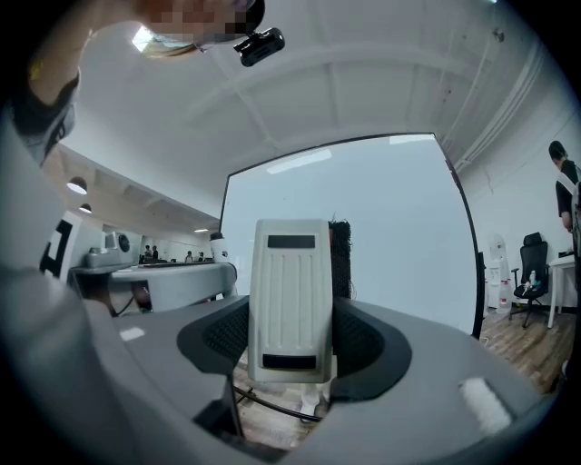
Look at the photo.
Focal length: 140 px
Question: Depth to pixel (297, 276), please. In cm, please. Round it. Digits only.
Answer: 8

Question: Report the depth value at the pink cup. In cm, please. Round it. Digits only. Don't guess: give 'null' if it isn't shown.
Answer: null

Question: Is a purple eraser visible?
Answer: no

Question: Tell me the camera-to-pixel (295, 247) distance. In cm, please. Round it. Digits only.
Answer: 9

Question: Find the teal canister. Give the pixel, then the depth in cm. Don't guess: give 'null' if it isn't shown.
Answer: null

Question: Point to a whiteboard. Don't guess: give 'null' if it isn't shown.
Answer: (389, 237)

